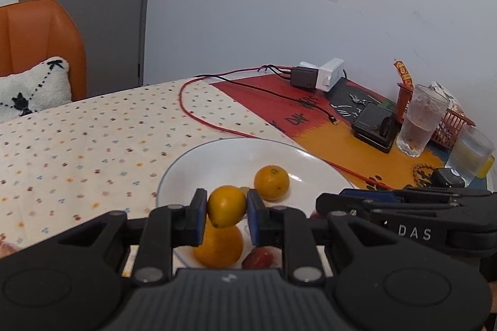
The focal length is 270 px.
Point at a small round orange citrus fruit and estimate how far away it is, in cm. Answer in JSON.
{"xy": [226, 205], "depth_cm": 13.9}
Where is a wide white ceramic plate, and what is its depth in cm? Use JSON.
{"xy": [217, 157], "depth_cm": 30.4}
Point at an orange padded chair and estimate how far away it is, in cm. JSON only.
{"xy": [10, 40], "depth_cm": 58.5}
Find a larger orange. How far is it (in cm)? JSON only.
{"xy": [219, 247], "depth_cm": 19.3}
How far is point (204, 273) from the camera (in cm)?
6.0
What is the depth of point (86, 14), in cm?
144.9
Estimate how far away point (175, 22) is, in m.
1.478
